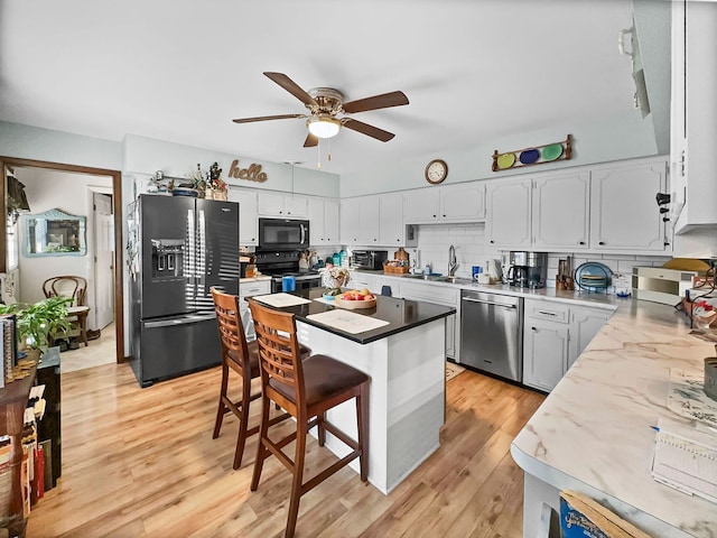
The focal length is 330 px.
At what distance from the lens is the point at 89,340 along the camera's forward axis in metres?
4.55

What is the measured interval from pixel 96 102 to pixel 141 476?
111 inches

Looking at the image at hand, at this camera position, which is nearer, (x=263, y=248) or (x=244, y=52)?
(x=244, y=52)

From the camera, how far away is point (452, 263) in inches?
166

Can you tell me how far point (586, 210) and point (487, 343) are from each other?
61.8 inches

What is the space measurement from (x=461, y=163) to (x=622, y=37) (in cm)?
246

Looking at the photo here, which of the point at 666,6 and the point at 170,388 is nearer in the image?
the point at 666,6

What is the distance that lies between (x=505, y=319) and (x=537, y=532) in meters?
2.64

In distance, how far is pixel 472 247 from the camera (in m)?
4.08

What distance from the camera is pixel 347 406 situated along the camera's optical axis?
6.87ft

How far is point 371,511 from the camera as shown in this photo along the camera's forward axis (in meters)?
1.71

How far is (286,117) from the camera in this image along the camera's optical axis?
88.0 inches

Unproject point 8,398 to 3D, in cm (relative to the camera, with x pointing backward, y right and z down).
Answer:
(-134, -144, 53)

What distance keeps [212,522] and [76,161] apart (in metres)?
3.76

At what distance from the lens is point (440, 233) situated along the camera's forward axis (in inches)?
173

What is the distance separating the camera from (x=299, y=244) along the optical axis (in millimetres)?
4875

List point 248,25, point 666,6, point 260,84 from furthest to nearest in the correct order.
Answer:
point 260,84 → point 248,25 → point 666,6

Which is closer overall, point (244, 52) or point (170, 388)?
point (244, 52)

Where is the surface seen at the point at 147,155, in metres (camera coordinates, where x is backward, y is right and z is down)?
(-3.54, -2.29, -1.24)

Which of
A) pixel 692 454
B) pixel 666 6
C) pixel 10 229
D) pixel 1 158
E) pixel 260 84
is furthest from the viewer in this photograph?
pixel 10 229

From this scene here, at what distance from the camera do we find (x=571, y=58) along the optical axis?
6.51 feet

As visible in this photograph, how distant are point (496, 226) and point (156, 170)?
3829 mm

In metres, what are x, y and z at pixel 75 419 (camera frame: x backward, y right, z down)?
(-2.56, -2.22, 1.18)
